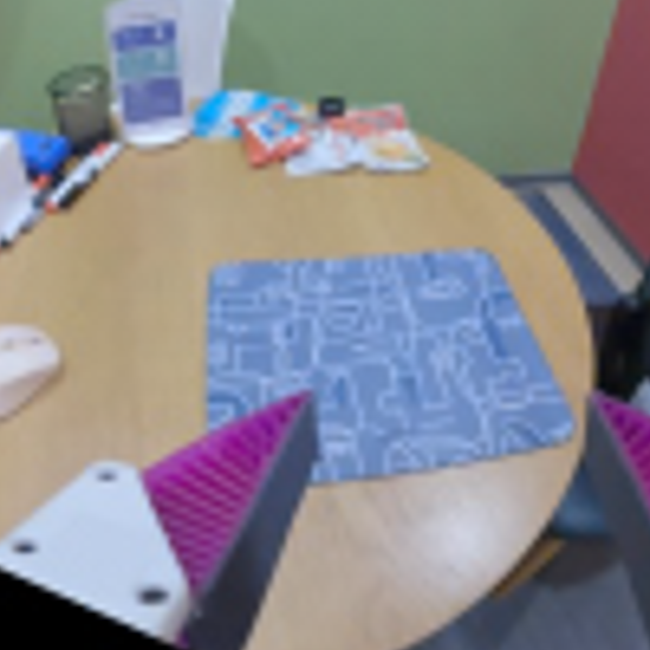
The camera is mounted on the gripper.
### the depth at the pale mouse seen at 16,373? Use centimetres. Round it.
44 cm

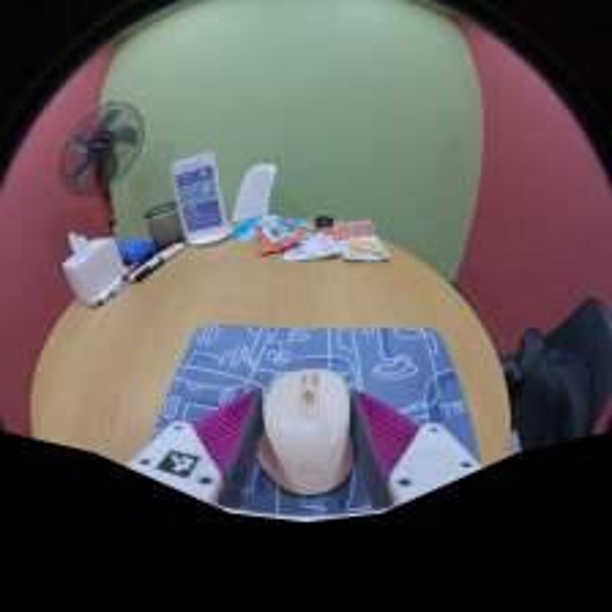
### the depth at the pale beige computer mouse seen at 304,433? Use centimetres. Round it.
13 cm

